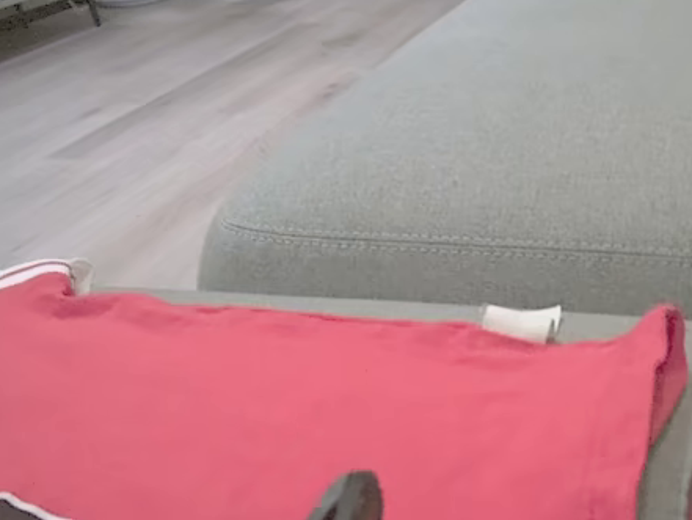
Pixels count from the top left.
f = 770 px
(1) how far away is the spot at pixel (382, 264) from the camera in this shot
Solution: About 48.8 centimetres from the camera.
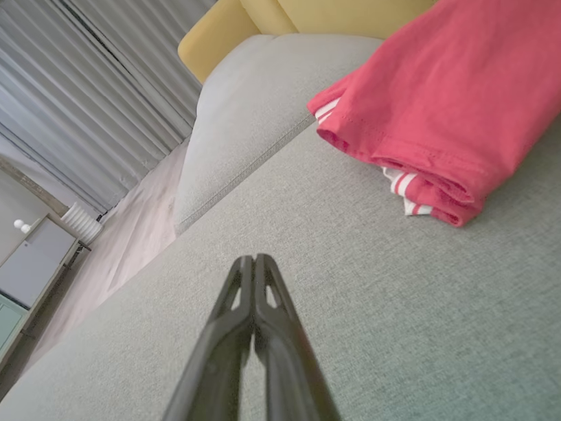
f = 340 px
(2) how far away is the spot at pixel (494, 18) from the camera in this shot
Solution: About 20.3 centimetres from the camera.
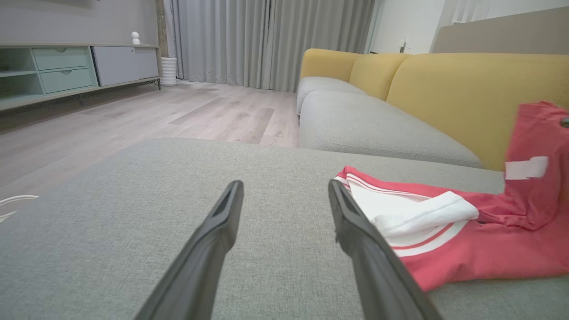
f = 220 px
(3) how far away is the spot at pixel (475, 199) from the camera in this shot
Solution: About 28.3 centimetres from the camera.
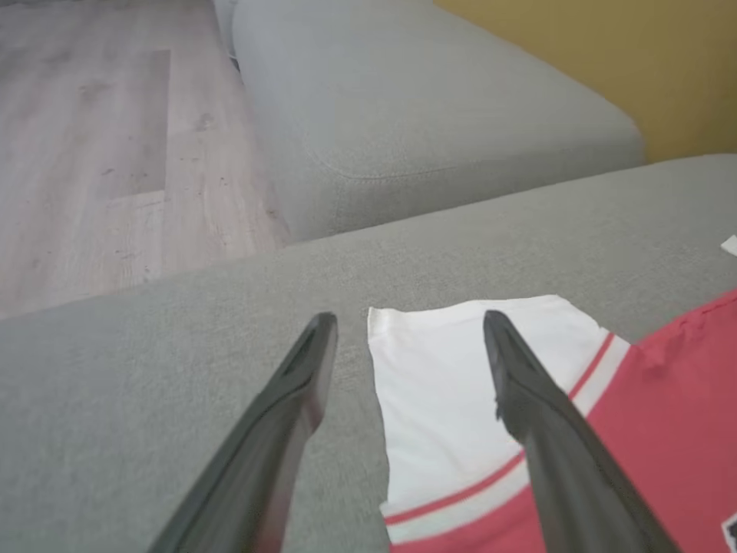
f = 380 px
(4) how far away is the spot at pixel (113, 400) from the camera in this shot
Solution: About 21.1 centimetres from the camera.
